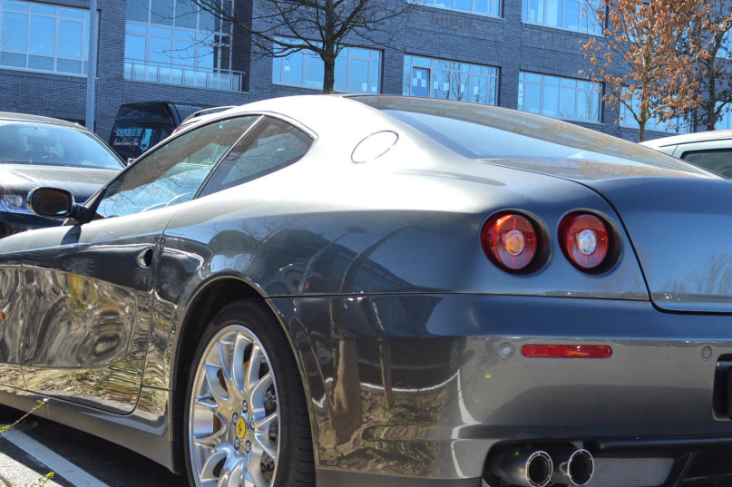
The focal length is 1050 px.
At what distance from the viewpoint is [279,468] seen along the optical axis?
296cm

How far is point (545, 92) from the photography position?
38909mm

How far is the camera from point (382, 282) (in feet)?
8.78

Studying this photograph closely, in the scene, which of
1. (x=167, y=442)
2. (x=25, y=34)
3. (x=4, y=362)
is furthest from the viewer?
(x=25, y=34)

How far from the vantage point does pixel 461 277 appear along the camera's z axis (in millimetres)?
2533

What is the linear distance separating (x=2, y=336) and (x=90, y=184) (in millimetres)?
4240

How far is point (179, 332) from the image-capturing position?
11.4 feet

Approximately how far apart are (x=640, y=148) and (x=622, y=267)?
1.39 metres

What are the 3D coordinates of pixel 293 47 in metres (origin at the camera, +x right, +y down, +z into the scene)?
(-1.33, -3.61, 19.59)

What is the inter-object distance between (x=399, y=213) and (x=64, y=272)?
2.04 metres

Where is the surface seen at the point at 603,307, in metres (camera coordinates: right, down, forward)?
(0.59, 0.16, 2.58)

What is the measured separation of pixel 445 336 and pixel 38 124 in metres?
8.60

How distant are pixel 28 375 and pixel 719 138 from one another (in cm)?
393

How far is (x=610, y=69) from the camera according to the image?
1414 inches

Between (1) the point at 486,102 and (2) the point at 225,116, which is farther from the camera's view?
(1) the point at 486,102

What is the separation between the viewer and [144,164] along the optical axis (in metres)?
4.48

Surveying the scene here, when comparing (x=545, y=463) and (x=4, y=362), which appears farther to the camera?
(x=4, y=362)

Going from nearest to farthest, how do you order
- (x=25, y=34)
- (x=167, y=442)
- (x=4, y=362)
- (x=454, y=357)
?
(x=454, y=357) → (x=167, y=442) → (x=4, y=362) → (x=25, y=34)

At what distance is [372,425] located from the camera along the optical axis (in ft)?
8.75

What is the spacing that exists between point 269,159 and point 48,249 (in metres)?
1.43

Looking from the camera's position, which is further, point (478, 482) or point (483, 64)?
point (483, 64)

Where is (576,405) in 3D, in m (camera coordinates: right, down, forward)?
(0.51, 0.39, 2.52)

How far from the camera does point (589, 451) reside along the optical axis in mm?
2553
